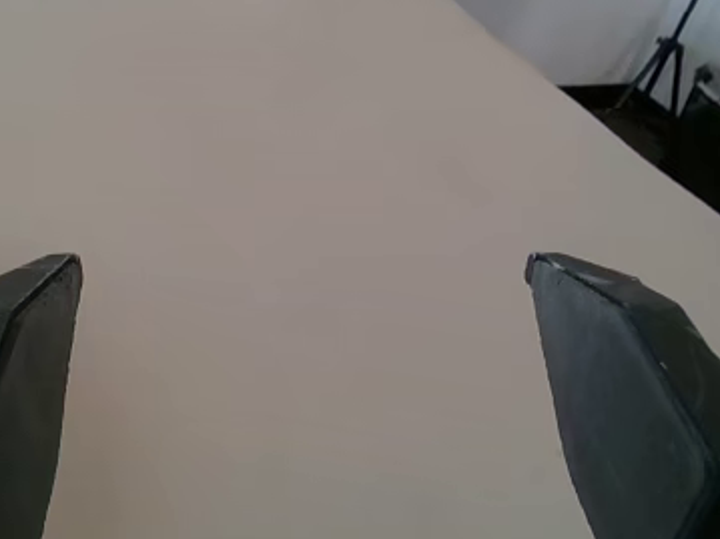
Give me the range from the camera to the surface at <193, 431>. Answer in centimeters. 20.5 centimeters.
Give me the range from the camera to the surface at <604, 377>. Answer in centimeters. 10.6 centimeters.
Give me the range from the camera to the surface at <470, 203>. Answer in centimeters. 31.7 centimeters.
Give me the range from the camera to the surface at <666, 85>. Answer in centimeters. 238.8 centimeters.
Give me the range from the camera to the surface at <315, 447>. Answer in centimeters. 21.1 centimeters.
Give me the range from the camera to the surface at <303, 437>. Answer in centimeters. 21.2 centimeters.
